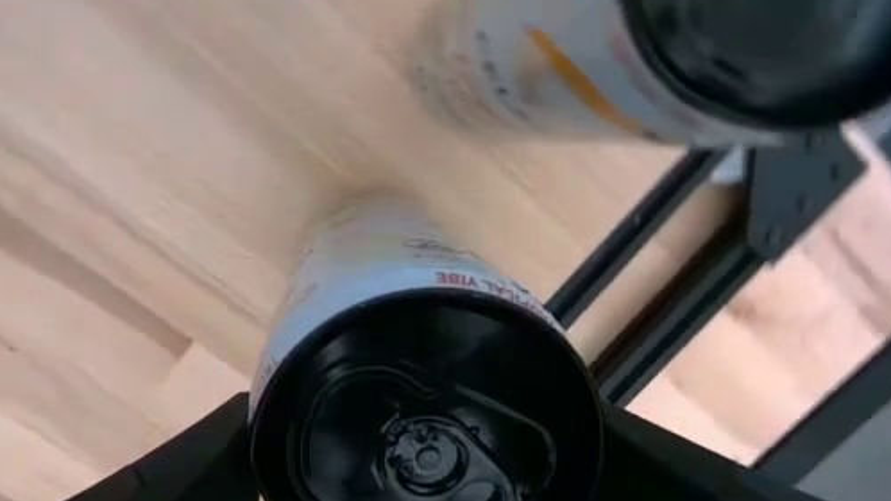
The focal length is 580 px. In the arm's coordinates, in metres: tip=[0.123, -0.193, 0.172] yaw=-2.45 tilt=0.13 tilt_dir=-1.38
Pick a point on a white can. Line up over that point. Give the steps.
White can: at (423, 444)
Going straight down, the gripper lands at: (422, 411)
Offset right in the picture ≈ -0.002 m
Offset up in the picture ≈ 0.002 m
Picture right, in the arm's axes = (cos(yaw), sin(yaw)) = (cos(-2.45), sin(-2.45)) = (-0.770, -0.638)
Picture up, in the arm's axes = (-sin(yaw), cos(yaw)) = (0.638, -0.770)
Move = offset right × picture right + offset up × picture up = -0.002 × (-0.770, -0.638) + 0.002 × (0.638, -0.770) = (0.003, 0.000) m
Goal = tip + move = (0.123, -0.193) + (0.003, 0.000) = (0.126, -0.193) m
Distance to move = √(0.003² + 0.000²) = 0.003 m
Lined up already (within 0.02 m)? 0.003 < 0.02, so yes
